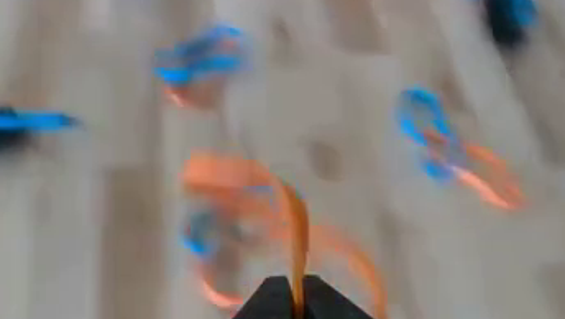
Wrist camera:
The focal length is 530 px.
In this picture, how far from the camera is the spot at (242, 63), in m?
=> 0.416 meters
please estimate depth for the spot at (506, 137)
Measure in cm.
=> 39.2 centimeters
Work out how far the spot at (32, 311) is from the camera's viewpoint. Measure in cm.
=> 29.0 centimeters
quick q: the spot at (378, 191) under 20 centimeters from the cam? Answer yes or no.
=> no
